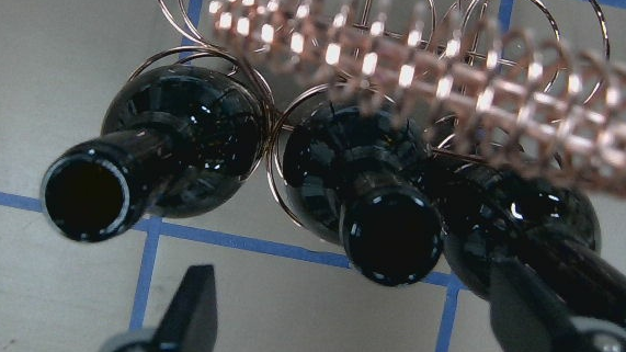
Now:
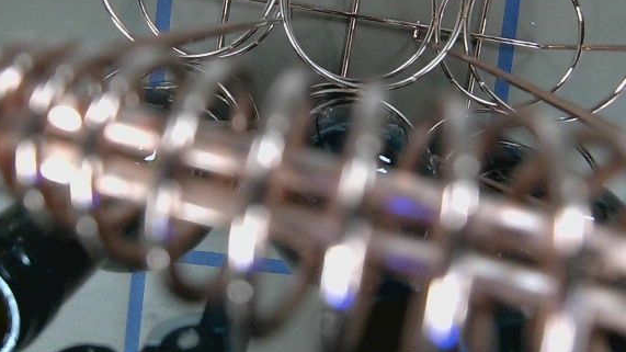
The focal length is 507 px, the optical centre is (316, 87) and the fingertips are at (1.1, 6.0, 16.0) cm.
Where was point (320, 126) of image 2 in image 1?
[335, 109]
